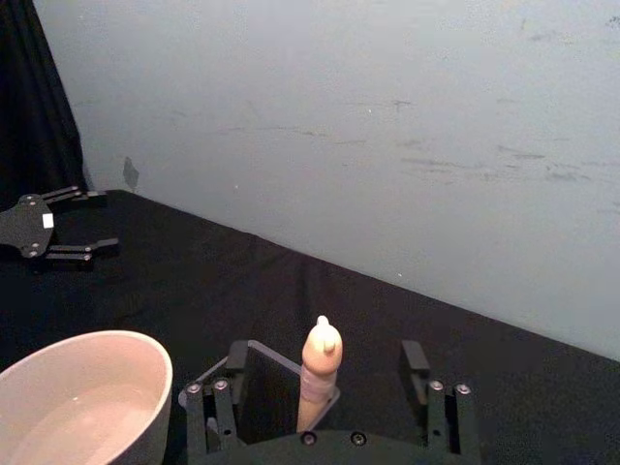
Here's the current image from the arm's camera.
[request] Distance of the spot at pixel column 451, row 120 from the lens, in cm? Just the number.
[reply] 37.2
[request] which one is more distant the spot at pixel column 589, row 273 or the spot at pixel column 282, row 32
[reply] spot at pixel column 282, row 32
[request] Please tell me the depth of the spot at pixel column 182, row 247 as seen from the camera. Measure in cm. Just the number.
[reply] 58.7
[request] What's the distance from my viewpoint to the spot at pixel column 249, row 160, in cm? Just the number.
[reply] 56.9
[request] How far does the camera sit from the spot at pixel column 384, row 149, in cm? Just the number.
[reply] 42.8
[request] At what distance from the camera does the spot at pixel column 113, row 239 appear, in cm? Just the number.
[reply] 36.6
